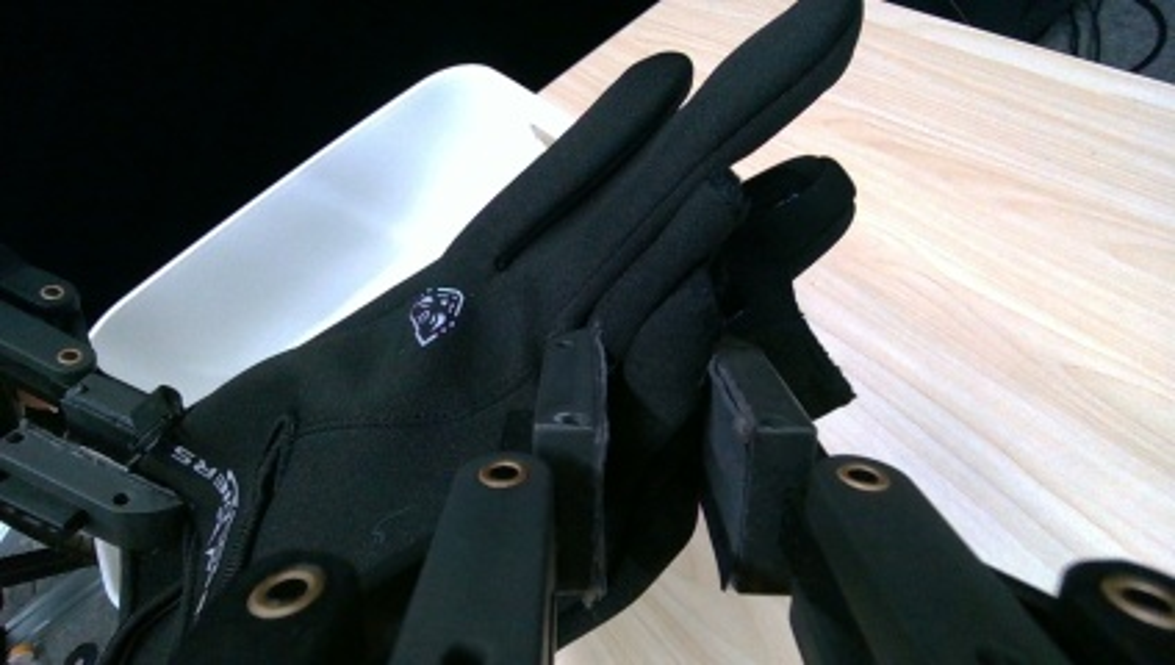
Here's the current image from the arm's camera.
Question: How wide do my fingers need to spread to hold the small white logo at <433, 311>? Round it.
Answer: 1 centimetre

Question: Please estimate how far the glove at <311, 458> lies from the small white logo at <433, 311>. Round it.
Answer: 4 centimetres

